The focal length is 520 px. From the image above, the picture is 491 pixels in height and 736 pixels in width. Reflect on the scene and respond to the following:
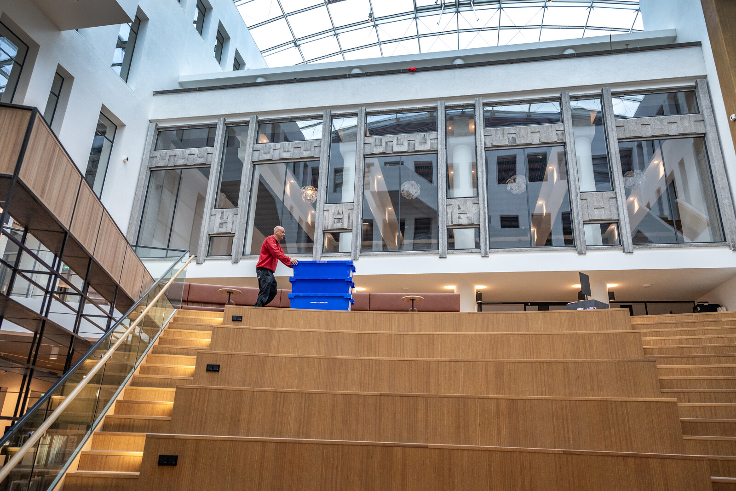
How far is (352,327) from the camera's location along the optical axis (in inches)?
251

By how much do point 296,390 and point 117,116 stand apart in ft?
33.4

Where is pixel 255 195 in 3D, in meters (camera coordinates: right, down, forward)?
(-2.75, -1.23, 12.70)

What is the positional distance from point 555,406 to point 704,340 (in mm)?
4294

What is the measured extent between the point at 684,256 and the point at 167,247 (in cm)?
1143

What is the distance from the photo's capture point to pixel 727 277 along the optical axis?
10.6 m

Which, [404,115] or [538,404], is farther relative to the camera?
[404,115]

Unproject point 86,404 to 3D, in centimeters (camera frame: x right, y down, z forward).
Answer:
(-246, 139, 454)

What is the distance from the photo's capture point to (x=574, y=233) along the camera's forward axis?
10.9m

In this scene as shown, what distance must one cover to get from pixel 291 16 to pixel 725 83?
50.3 feet

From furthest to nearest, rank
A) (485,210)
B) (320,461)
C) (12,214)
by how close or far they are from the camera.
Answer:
(485,210), (12,214), (320,461)

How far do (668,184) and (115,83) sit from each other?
1269 cm

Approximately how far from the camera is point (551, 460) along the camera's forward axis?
4117 millimetres

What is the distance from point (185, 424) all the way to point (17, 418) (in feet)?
8.64

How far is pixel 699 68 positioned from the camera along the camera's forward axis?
11359mm

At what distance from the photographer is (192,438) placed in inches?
171

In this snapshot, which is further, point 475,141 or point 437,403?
point 475,141

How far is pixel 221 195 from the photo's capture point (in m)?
12.8

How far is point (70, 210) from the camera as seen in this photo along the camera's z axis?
584 centimetres

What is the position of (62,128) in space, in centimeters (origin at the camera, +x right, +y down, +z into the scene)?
(-625, -239, 1063)

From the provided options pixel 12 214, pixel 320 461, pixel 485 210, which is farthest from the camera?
pixel 485 210

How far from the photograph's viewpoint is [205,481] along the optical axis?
13.9 feet

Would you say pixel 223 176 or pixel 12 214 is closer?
pixel 12 214
